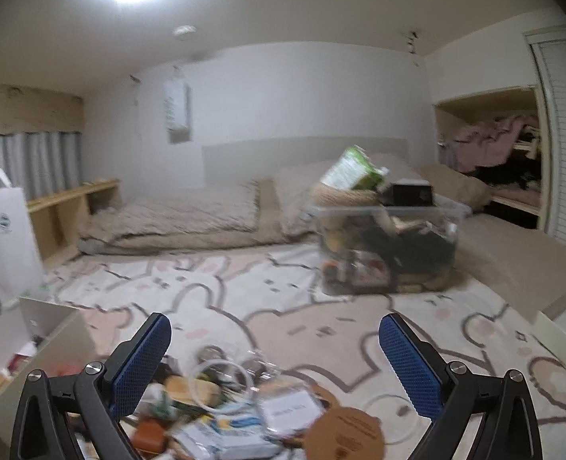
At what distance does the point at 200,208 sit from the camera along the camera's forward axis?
96.8cm

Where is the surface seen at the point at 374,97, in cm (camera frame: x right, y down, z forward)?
(51.9, -75.7, 118.7)

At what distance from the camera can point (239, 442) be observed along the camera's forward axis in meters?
0.184

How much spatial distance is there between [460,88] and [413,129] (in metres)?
0.422

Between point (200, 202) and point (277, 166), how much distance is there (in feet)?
1.558

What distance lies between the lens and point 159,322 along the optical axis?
0.091 metres

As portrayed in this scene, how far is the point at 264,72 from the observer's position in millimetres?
1125

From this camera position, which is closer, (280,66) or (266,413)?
(266,413)

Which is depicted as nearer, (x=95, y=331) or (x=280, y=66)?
(x=95, y=331)

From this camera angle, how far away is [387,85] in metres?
1.166

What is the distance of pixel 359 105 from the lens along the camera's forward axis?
120.0 centimetres

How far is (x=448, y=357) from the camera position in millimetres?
289

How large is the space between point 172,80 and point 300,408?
1.385m

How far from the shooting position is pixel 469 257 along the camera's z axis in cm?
58.4

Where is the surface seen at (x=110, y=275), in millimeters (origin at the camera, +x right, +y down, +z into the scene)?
(-582, 147, 672)

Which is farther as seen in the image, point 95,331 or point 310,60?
point 310,60

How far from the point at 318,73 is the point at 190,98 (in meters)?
0.705

